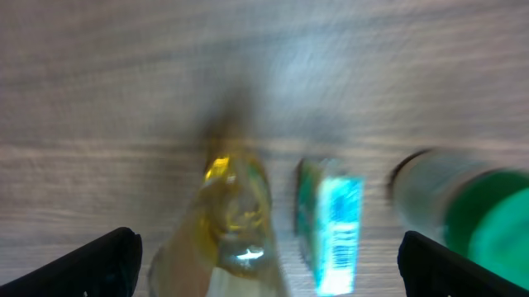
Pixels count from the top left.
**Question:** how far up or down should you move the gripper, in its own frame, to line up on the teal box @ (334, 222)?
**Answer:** Down: 3.3 centimeters.

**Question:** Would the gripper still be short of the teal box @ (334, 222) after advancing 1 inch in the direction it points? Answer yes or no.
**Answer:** Yes.

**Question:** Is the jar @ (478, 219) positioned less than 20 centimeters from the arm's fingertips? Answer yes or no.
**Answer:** Yes.

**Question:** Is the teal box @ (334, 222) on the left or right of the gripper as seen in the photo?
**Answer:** Right.

